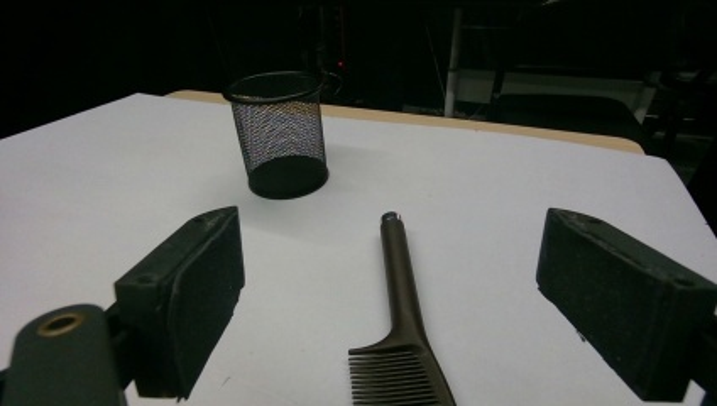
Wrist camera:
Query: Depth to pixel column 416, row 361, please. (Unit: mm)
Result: 192 millimetres
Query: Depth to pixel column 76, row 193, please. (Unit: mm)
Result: 375 millimetres
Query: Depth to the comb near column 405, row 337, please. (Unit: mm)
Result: 203 millimetres
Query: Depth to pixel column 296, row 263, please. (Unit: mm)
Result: 275 millimetres
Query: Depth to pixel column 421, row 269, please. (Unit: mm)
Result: 263 millimetres
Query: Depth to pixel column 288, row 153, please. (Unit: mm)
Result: 326 millimetres
